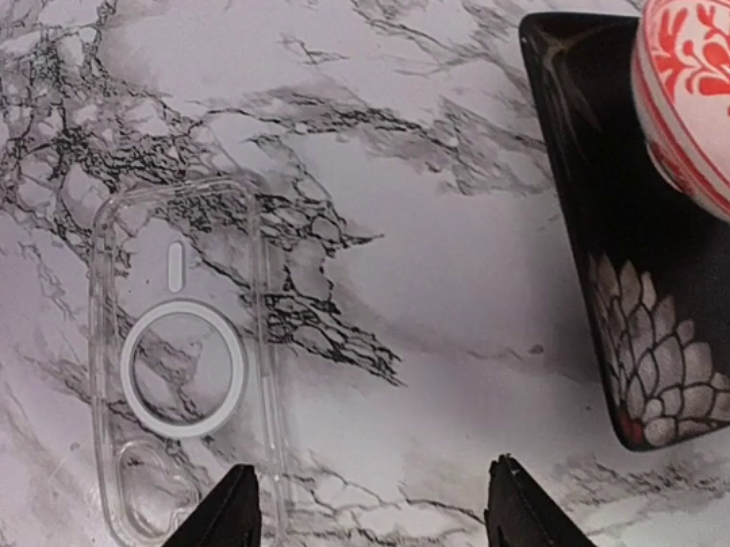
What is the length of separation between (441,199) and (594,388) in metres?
0.101

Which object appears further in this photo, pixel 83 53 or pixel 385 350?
pixel 83 53

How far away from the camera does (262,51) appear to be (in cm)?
20.6

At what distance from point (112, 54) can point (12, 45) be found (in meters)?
0.097

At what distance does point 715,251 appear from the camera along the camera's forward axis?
17.2 centimetres

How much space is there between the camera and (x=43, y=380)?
0.174 m

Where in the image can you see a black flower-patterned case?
(665, 257)

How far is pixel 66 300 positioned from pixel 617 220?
0.242m

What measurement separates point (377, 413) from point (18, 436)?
169mm

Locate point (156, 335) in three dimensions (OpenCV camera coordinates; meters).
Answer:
(-0.086, 0.026, 0.178)

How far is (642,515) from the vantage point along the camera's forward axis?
6.17 inches

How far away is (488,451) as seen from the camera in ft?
0.544

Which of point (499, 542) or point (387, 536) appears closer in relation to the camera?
point (499, 542)

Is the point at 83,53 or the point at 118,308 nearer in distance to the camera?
the point at 118,308

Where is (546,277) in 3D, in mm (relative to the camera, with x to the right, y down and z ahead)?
(74, 2, 180)

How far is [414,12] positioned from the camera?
0.210 metres

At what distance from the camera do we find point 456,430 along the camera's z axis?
168 mm

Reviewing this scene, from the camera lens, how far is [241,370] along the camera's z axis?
174 mm
